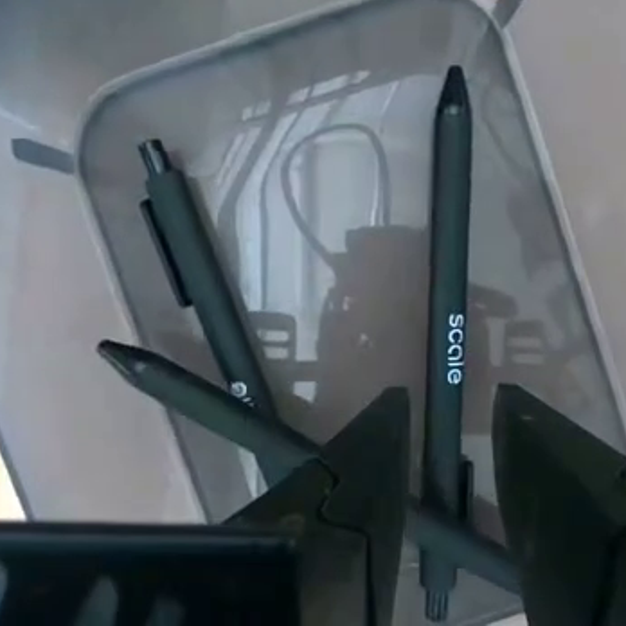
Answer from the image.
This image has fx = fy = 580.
Q1. What translation of the gripper, in its own frame, lands the fingertips on the dark slim stick @ (x=187, y=245)?
A1. left 0.066m, up 0.018m, forward 0.057m

